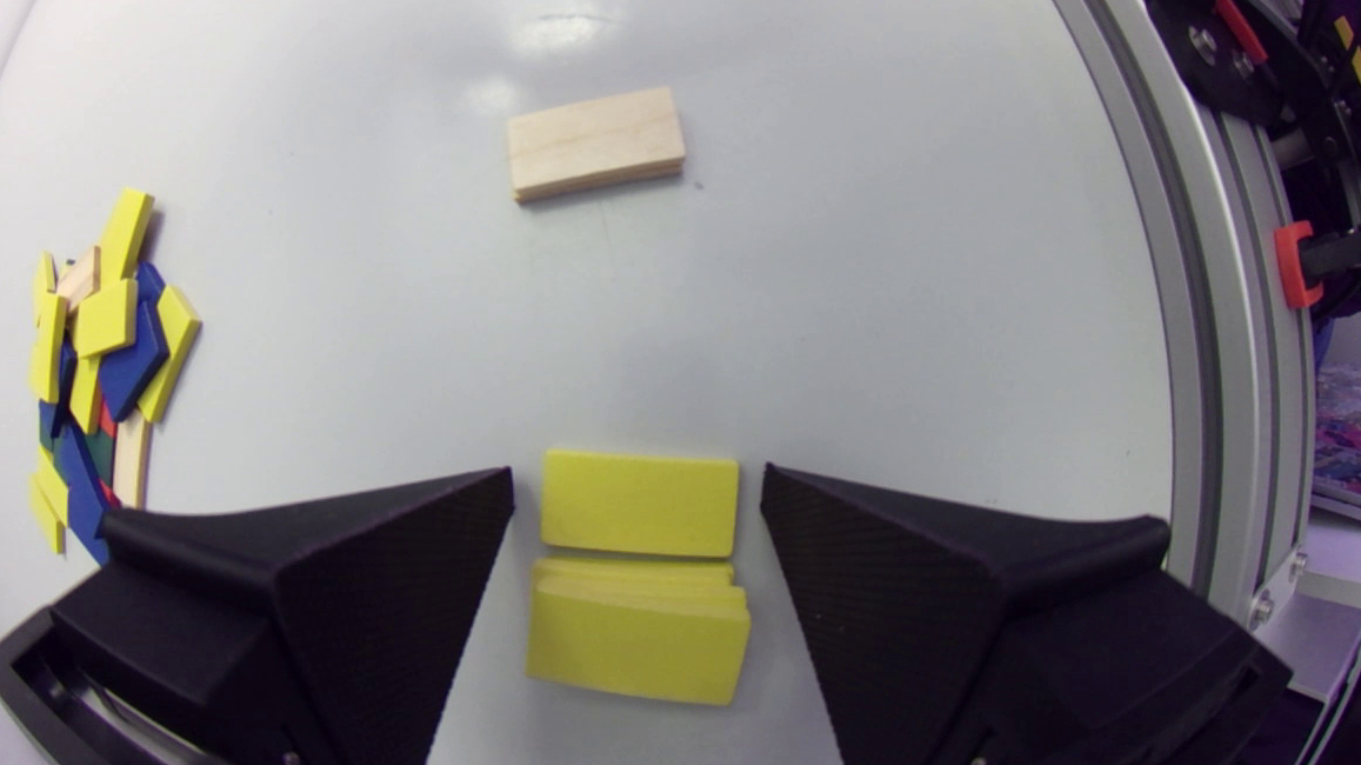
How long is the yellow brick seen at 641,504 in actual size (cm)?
4.4 centimetres
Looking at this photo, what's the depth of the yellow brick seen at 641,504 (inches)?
4.6 inches
